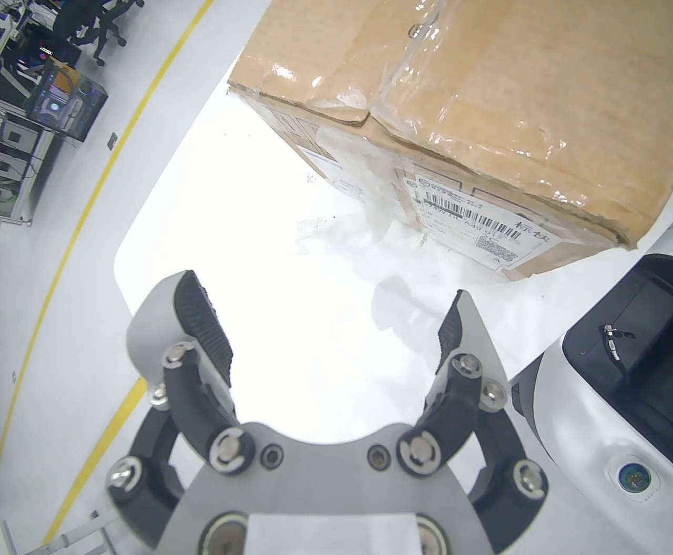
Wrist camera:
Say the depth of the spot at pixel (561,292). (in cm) 21.5 centimetres.
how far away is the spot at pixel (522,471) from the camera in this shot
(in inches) 2.5 inches.
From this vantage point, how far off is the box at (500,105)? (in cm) 9.6 centimetres.
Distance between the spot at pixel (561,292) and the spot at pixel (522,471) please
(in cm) 22.1 centimetres.
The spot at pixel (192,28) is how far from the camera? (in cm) 152.9 centimetres.
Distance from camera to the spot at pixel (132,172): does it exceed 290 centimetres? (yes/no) No.
